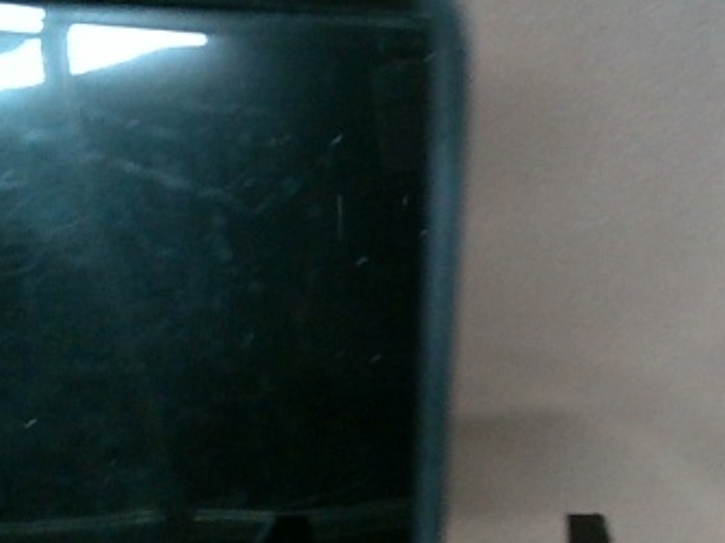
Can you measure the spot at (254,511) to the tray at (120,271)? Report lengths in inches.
Straight line: 2.6 inches.
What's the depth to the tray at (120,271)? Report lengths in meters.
0.194 meters or so.
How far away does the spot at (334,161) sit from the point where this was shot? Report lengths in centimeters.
It's roughly 18.0 centimeters from the lens.
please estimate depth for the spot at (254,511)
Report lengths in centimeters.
20.9 centimeters.
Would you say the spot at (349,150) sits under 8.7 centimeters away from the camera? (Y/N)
N
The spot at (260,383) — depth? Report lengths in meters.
Roughly 0.198 meters.
